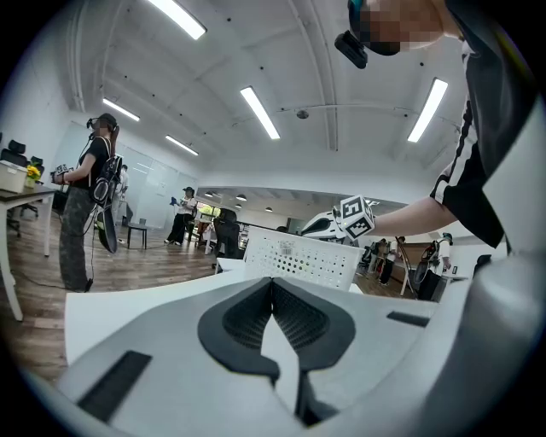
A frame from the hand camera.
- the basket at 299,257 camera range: 0.32 m
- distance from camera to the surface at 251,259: 0.42 m
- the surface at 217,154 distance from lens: 5.09 m
